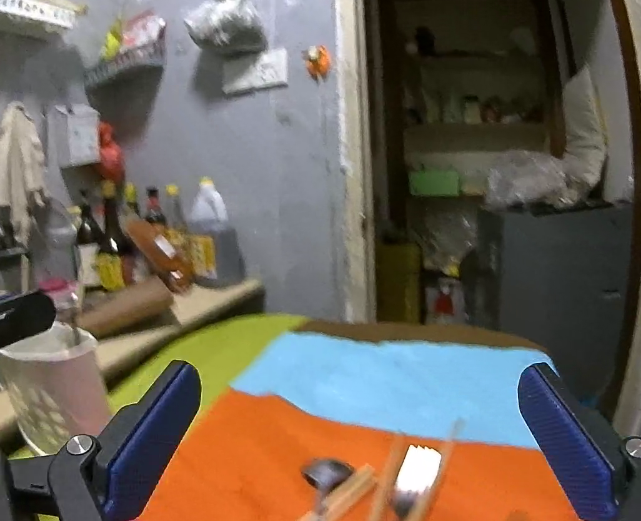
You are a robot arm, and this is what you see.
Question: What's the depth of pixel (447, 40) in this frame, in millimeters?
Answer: 1785

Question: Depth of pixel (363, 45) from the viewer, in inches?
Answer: 30.7

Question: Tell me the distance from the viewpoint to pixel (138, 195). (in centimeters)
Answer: 101.5

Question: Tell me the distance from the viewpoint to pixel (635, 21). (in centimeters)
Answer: 52.4

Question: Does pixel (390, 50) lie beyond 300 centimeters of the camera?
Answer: Nope

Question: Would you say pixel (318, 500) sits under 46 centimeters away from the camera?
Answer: Yep

